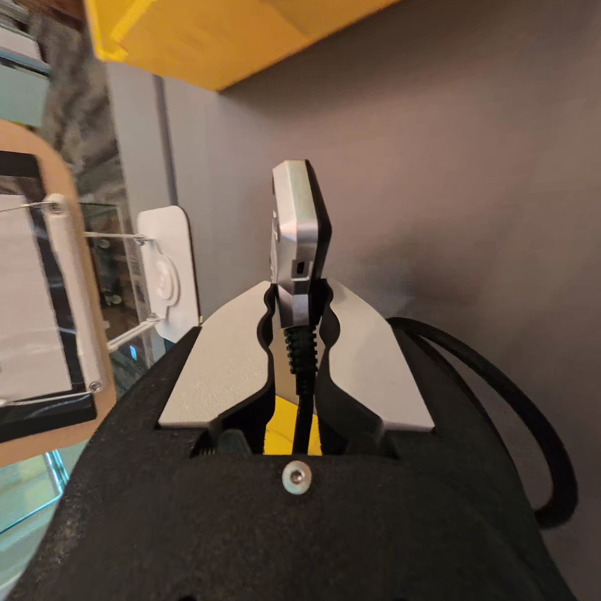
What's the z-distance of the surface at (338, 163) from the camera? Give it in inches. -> 8.1in
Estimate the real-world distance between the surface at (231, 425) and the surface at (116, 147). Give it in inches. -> 111.0in
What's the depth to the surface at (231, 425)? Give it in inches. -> 2.6in
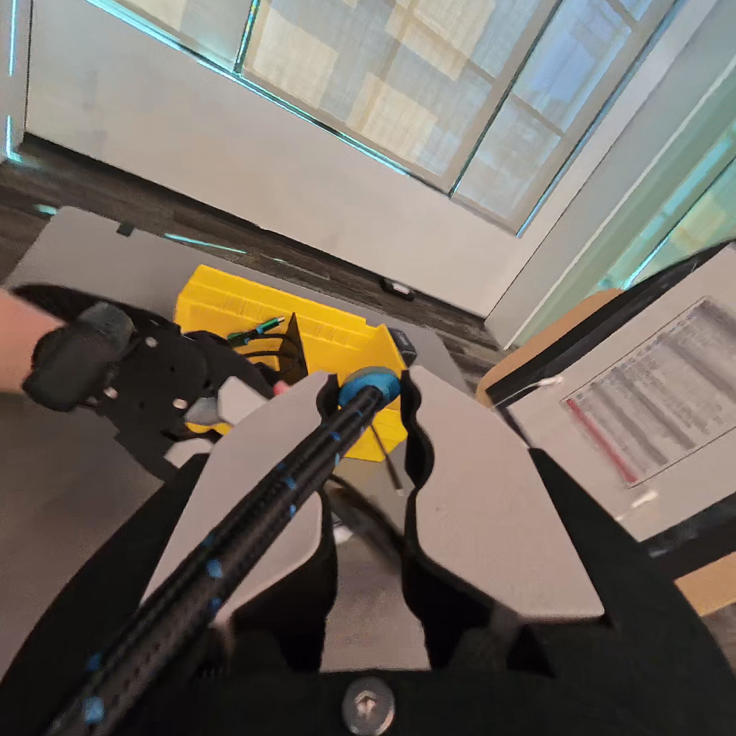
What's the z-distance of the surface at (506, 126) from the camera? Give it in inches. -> 121.6in
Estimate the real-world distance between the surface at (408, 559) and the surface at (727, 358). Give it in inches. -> 18.6in
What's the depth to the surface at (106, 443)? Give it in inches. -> 16.8in
